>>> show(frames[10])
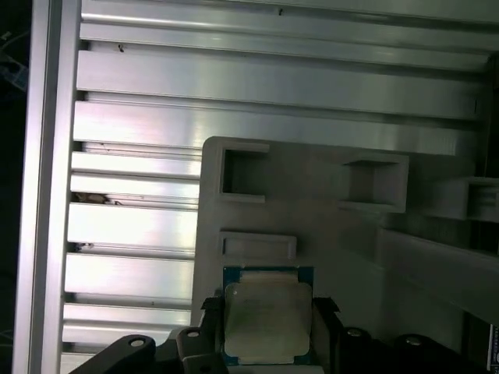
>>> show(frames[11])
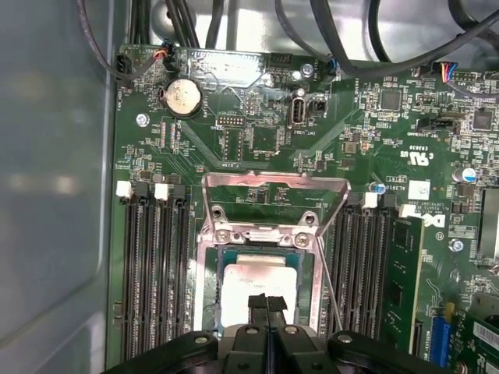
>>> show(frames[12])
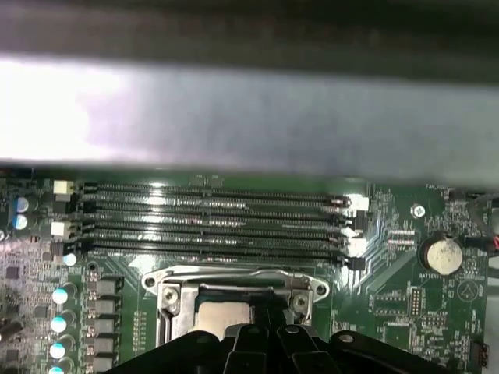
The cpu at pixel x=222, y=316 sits 16.4 cm from the camera.
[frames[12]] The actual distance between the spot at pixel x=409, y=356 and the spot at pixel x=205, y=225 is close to 11.0 cm.
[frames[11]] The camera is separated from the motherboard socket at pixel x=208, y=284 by 18.6 cm.
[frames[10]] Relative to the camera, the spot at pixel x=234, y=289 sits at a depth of 14.4 cm.
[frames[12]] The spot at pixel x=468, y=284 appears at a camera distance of 17.6 cm.
